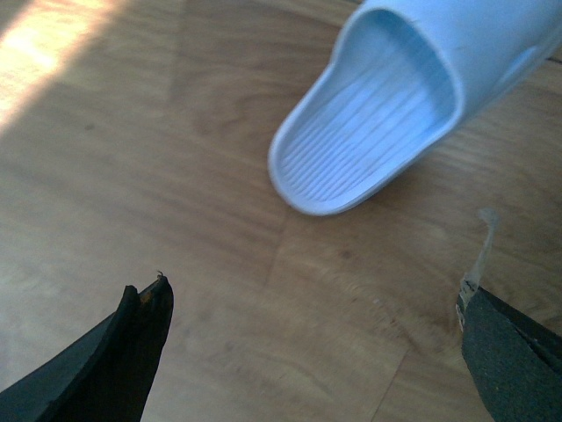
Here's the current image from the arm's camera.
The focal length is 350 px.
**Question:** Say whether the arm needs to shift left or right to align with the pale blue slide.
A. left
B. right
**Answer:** B

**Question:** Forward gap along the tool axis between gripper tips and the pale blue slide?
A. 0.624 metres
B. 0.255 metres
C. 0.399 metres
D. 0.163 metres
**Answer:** D

